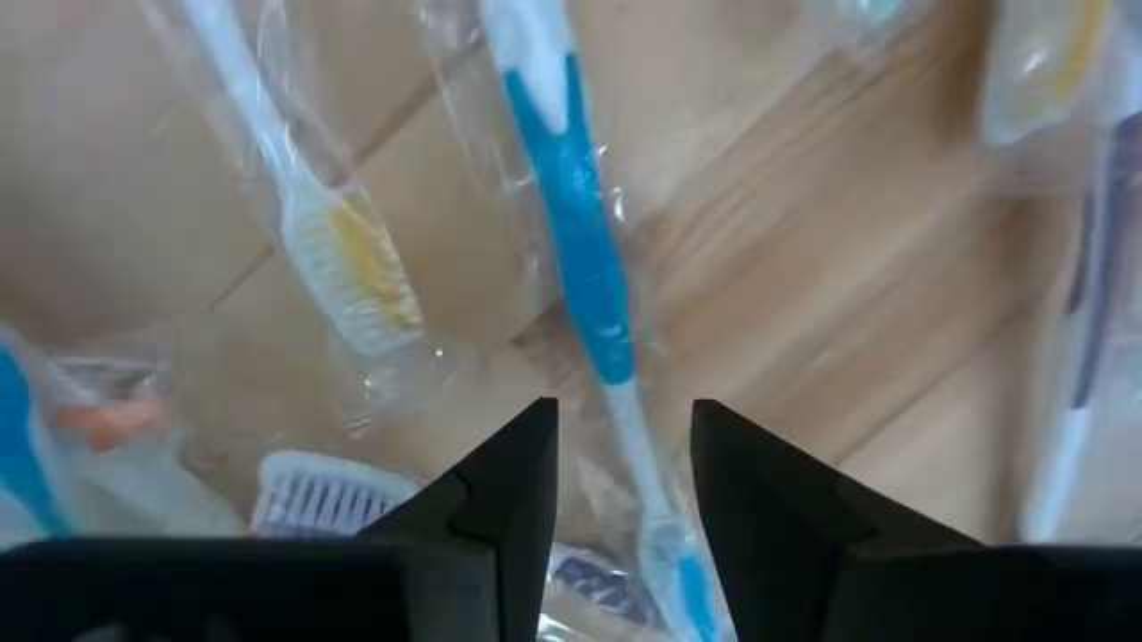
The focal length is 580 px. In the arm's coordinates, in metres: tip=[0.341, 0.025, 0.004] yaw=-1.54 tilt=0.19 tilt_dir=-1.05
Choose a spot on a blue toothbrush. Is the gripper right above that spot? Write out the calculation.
Blue toothbrush: pixel (584, 284)
Spot straight below the gripper: (613, 395)
Gap right in the picture ≈ -0.006 m
Gap up in the picture ≈ 0.024 m
Picture right, in the arm's axes = (cos(yaw), sin(yaw)) = (cos(-1.54), sin(-1.54)) = (0.031, -1.000)
Picture up, in the arm's axes = (-sin(yaw), cos(yaw)) = (1.000, 0.031)
Move = gap right * picture right + gap up * picture up = -0.006 * (0.031, -1.000) + 0.024 * (1.000, 0.031) = (0.024, 0.007) m
Goal = tip + move = (0.341, 0.025) + (0.024, 0.007) = (0.365, 0.032) m
Distance to move = sqrt(0.024^2 + 0.007^2) = 0.025 m
Lined up (within 0.02 m)? 0.025 >= 0.02, so no
